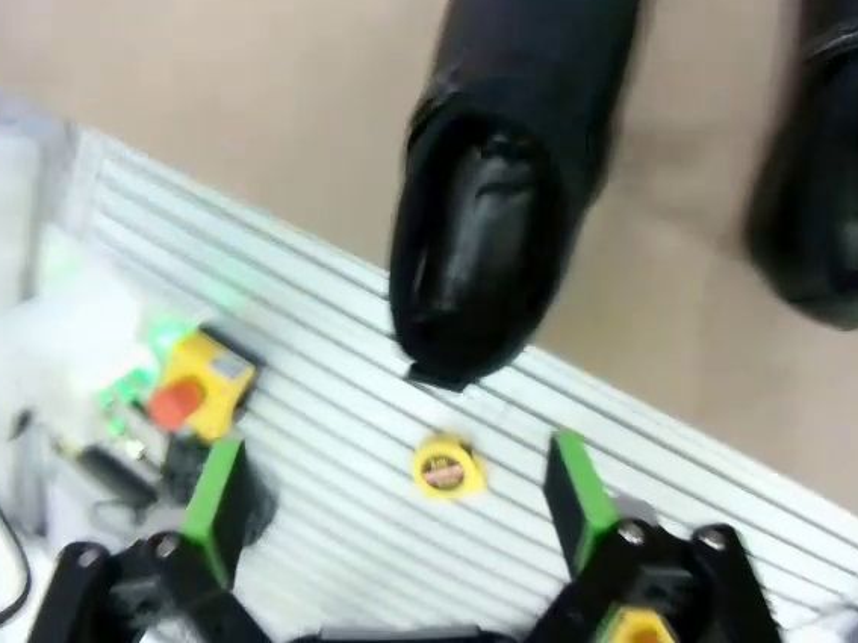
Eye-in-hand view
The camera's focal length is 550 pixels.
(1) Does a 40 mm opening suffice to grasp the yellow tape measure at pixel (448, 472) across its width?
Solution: Nope
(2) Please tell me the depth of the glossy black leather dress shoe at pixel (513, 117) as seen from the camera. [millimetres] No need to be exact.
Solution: 170 mm
